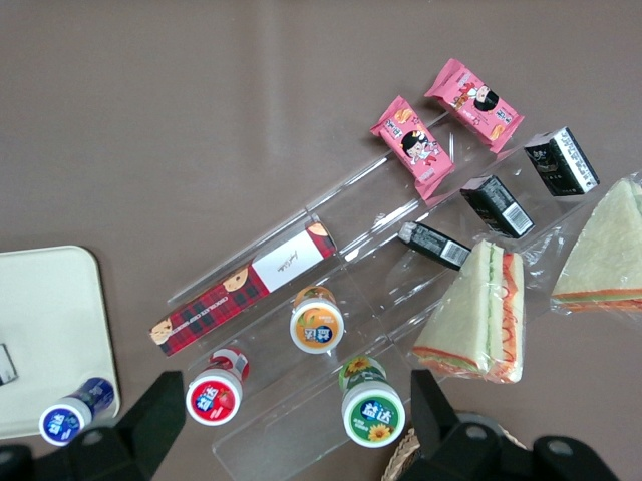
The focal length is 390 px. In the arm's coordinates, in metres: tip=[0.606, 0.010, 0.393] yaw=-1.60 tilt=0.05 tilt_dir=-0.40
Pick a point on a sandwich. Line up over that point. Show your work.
Sandwich: at (468, 338)
Spot straight below the gripper: (314, 266)
Gap right in the image: about 0.133 m
Gap up in the image: about -0.047 m
Image right, in the arm's axes = (cos(yaw), sin(yaw)) = (cos(-1.60), sin(-1.60)) = (-0.029, -1.000)
Image up, in the arm's axes = (-sin(yaw), cos(yaw)) = (1.000, -0.029)
Move = gap right * image right + gap up * image up = 0.133 * (-0.029, -1.000) + (-0.047) * (1.000, -0.029) = (-0.051, -0.132) m
New position = tip + move = (0.606, 0.010) + (-0.051, -0.132) = (0.555, -0.122) m
Distance to move = sqrt((-0.051)^2 + (-0.132)^2) = 0.142 m
Lined up before moving (within 0.02 m)? 0.142 >= 0.02, so no
